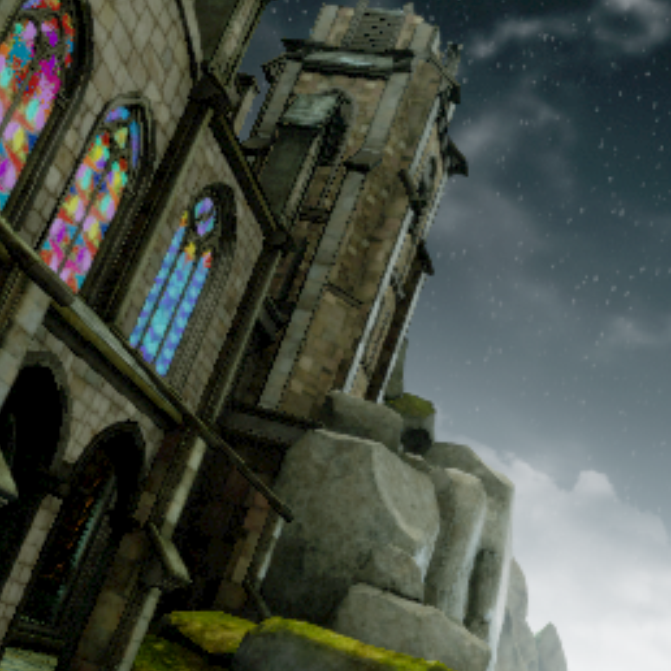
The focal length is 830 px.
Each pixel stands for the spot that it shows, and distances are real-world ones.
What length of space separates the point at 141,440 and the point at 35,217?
461 cm

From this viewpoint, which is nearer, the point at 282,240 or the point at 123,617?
the point at 123,617

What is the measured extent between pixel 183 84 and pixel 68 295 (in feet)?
31.7

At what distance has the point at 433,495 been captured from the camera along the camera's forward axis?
25.8 m

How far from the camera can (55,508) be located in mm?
13253

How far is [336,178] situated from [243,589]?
15.3m

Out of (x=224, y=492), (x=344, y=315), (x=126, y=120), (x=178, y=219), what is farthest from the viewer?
(x=344, y=315)

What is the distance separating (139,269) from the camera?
18.4 meters

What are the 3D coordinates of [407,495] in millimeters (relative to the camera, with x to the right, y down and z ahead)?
(2112, 4936, 24821)

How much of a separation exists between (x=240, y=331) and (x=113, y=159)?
7.29 metres

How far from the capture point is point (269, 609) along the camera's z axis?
20866 millimetres

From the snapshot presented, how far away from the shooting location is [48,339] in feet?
40.7

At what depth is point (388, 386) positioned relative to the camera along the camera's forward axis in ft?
115

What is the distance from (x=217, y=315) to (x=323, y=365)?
5064mm

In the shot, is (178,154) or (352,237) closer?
(178,154)

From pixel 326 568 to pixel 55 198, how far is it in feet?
39.0

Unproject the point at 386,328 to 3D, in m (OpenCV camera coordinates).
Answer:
(1.85, -0.06, 32.20)

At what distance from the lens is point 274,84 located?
3370cm

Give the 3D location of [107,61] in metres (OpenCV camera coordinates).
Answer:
(-4.49, -5.21, 17.06)

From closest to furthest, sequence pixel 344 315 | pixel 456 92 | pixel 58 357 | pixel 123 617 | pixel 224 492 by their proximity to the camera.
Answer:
pixel 58 357 < pixel 123 617 < pixel 224 492 < pixel 344 315 < pixel 456 92

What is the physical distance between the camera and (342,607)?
20.8 m

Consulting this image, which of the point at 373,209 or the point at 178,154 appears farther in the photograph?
the point at 373,209

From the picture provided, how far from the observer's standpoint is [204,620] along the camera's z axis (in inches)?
739
